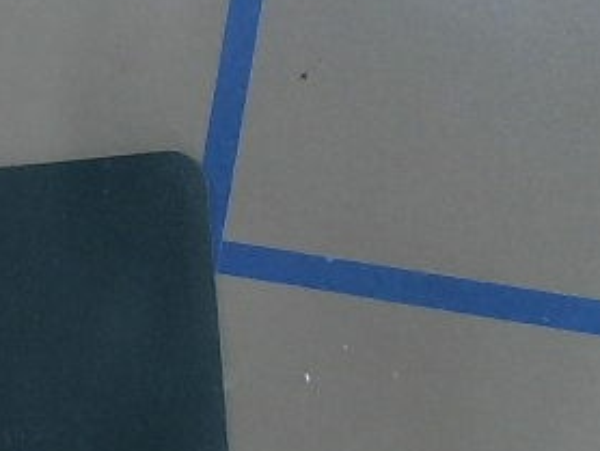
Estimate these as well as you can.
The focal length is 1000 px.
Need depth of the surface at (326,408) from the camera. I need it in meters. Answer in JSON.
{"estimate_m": 0.292}
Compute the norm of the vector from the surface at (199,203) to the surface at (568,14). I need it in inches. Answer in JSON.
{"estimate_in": 4.8}
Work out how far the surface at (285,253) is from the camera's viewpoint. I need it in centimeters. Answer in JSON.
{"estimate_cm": 29.5}
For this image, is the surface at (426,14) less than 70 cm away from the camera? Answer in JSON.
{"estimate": true}
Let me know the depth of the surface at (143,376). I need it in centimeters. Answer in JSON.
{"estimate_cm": 29.5}
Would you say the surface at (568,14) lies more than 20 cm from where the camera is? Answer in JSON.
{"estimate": true}
